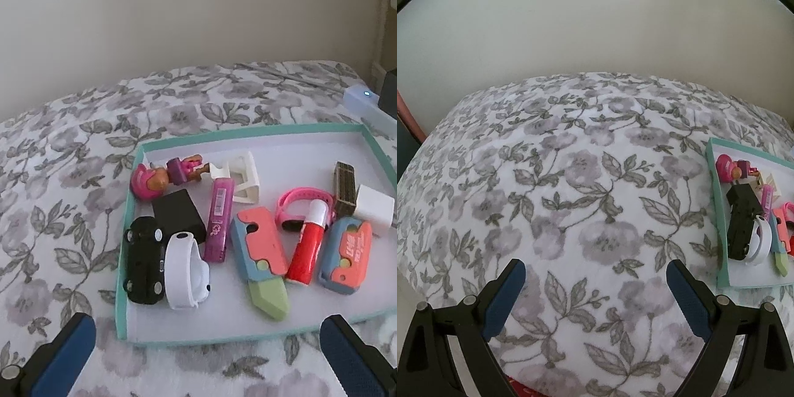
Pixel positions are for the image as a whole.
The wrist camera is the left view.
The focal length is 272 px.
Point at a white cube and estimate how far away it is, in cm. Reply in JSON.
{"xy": [373, 207], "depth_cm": 21.8}
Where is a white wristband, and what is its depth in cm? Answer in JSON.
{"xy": [188, 273], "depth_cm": 19.5}
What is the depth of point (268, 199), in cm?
27.0
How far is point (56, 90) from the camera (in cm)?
51.4
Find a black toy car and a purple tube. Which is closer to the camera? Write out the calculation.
Black toy car: pixel (144, 267), depth ≈ 21.4 cm
Purple tube: pixel (219, 219), depth ≈ 23.9 cm
Compare the depths: 21.4 < 23.9
Closer: black toy car
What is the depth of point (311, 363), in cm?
18.6
